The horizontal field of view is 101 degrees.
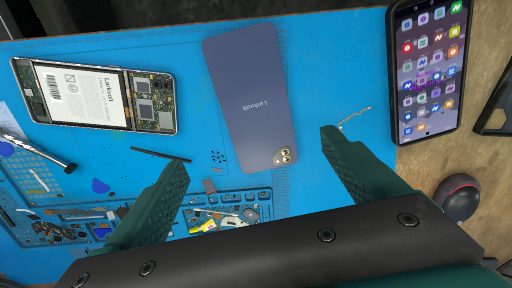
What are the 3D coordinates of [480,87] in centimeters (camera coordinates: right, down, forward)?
(27.4, -6.9, 25.8)

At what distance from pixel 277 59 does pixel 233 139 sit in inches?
4.27

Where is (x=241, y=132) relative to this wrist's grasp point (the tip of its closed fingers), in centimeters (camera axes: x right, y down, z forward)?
(-1.5, -2.2, 11.4)

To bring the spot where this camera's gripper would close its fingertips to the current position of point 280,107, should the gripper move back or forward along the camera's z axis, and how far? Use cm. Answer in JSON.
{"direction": "forward", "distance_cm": 10.1}

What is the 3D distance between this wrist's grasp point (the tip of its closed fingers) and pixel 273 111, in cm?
11.6

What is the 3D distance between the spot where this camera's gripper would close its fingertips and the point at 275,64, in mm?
126

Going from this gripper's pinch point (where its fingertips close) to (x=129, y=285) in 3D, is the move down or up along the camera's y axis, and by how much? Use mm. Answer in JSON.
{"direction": "down", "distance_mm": 30}

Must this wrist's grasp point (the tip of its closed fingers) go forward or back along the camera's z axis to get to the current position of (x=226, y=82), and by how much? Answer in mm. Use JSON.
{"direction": "forward", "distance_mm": 86}

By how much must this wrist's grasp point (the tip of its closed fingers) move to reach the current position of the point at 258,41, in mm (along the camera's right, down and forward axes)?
(6, -115, 69)

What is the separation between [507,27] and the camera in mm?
230

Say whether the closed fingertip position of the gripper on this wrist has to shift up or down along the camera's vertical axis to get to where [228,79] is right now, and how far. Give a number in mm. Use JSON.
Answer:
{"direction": "up", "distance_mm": 80}

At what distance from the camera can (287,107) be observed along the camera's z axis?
0.832 feet

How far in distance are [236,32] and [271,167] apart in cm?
16.9

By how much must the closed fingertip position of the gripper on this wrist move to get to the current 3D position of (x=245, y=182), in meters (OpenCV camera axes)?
(-0.012, 0.048, 0.155)

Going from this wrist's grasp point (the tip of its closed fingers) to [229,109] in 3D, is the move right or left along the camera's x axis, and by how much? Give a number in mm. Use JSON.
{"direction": "left", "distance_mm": 29}

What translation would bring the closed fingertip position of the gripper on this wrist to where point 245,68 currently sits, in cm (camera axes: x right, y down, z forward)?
(-0.8, -9.1, 8.0)

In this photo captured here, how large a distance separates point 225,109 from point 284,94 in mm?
72

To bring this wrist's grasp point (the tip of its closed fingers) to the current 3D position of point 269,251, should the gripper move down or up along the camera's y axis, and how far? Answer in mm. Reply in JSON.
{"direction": "down", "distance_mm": 20}

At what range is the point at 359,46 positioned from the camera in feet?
0.766

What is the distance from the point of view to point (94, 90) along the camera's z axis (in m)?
0.237
